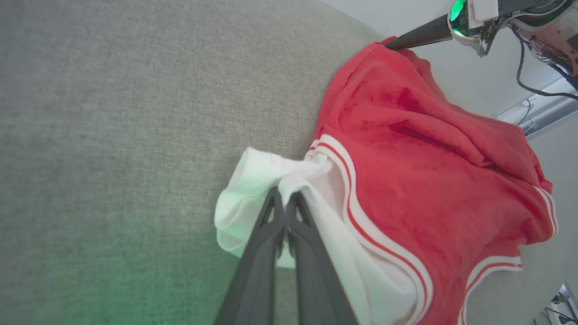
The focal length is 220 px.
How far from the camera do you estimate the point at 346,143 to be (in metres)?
0.151

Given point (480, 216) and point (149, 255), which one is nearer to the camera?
point (149, 255)

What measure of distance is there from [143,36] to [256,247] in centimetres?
14.0

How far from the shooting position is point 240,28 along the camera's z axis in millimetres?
173

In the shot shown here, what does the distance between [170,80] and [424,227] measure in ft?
0.593

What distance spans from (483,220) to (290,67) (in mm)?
197

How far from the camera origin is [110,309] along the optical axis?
7.9 centimetres

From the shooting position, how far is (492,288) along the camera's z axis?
185 millimetres

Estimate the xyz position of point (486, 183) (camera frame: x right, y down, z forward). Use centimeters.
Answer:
(18.9, 2.8, 20.7)

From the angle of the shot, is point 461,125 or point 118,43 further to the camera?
point 461,125

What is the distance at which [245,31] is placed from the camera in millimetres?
173

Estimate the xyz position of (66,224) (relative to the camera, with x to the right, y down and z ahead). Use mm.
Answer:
(-86, 27, 81)

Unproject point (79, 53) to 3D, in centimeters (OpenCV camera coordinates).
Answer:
(-10.7, -5.2, 10.8)

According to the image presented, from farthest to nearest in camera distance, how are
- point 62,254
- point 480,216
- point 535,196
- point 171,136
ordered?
point 535,196 → point 480,216 → point 171,136 → point 62,254

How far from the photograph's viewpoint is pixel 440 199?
0.172 meters

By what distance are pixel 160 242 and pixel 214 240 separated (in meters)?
0.023

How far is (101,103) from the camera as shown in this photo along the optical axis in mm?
103

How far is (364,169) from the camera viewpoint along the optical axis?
147mm

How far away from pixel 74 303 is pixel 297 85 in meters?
0.165

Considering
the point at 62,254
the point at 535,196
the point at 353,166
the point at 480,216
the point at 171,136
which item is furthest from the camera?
the point at 535,196

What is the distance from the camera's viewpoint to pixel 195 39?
0.478 ft

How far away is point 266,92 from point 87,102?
96 millimetres

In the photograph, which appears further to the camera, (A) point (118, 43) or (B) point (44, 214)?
(A) point (118, 43)
